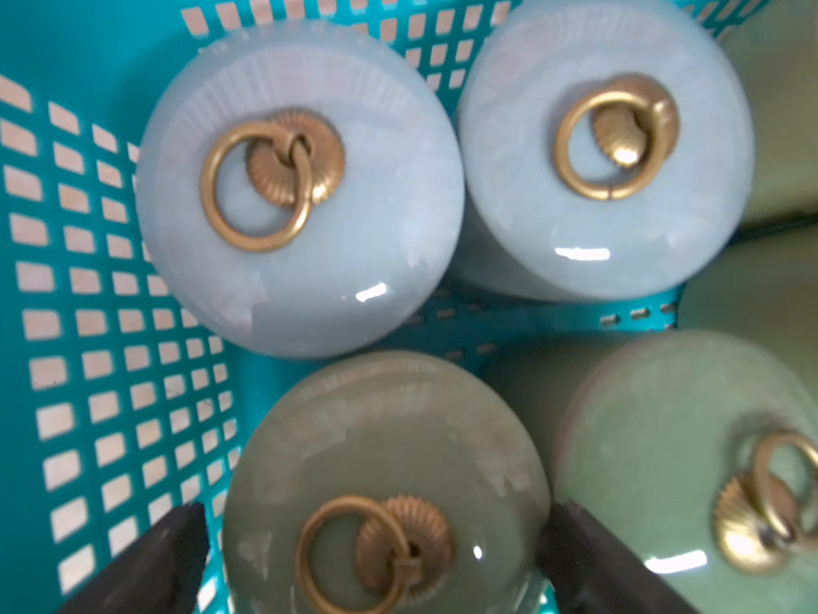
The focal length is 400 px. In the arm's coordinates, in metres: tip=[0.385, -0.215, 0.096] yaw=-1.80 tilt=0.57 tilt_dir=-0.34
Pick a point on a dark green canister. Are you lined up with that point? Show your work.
Dark green canister: at (382, 504)
Spot straight below the gripper: (371, 526)
Error right in the image ≈ 0.001 m
Error up in the image ≈ 0.010 m
Image right, in the arm's axes = (cos(yaw), sin(yaw)) = (cos(-1.80), sin(-1.80)) = (-0.227, -0.974)
Image up, in the arm's axes = (-sin(yaw), cos(yaw)) = (0.974, -0.227)
Move = error right · image right + error up · image up = 0.001 · (-0.227, -0.974) + 0.010 · (0.974, -0.227) = (0.010, -0.003) m
New position = tip + move = (0.385, -0.215) + (0.010, -0.003) = (0.395, -0.218) m
Distance to move = √(0.010² + (-0.003)²) = 0.010 m
Lined up (within 0.02 m)? 0.010 < 0.02, so yes
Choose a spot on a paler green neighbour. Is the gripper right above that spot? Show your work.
Paler green neighbour: at (705, 491)
Spot straight below the gripper: (371, 526)
Error right in the image ≈ 0.079 m
Error up in the image ≈ 0.007 m
Image right, in the arm's axes = (cos(yaw), sin(yaw)) = (cos(-1.80), sin(-1.80)) = (-0.227, -0.974)
Image up, in the arm's axes = (-sin(yaw), cos(yaw)) = (0.974, -0.227)
Move = error right · image right + error up · image up = 0.079 · (-0.227, -0.974) + 0.007 · (0.974, -0.227) = (-0.011, -0.079) m
New position = tip + move = (0.385, -0.215) + (-0.011, -0.079) = (0.374, -0.294) m
Distance to move = √((-0.011)² + (-0.079)²) = 0.080 m
Lined up (within 0.02 m)? 0.080 ≥ 0.02, so no
